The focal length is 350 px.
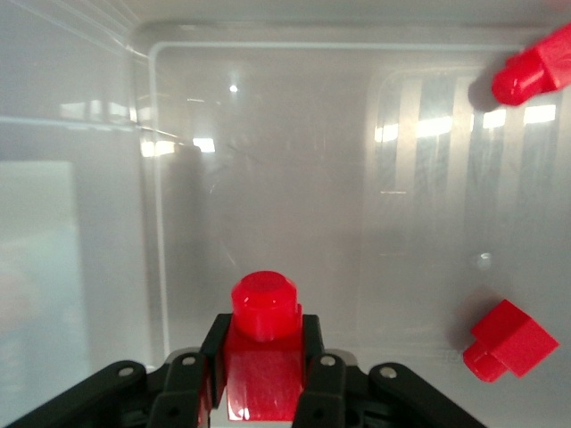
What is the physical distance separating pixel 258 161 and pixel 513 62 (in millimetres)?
180

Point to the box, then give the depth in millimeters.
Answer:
(268,177), 250 millimeters

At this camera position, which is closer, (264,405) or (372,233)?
(264,405)

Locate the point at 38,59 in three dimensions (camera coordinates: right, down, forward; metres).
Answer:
(-0.174, -0.111, 0.239)

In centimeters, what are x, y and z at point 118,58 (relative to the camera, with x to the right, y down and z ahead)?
(-11.9, -11.1, 23.9)

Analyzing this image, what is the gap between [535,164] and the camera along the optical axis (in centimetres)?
24.5

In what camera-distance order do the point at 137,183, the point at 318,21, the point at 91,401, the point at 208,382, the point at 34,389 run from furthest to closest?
1. the point at 34,389
2. the point at 137,183
3. the point at 318,21
4. the point at 208,382
5. the point at 91,401

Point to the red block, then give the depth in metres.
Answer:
[262,356], 0.128 metres

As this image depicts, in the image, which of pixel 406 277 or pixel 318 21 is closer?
pixel 318 21

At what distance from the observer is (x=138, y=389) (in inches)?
4.22

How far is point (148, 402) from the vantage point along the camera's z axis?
106mm

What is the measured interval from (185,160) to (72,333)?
170 mm

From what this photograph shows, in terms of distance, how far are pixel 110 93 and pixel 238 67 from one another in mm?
94

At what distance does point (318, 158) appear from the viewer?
9.71 inches

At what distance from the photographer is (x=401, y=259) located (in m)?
0.258

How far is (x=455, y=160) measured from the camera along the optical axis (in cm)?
24.5

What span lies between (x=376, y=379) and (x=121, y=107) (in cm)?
23.9

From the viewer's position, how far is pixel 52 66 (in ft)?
0.789

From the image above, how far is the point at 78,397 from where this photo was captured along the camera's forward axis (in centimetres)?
9.9
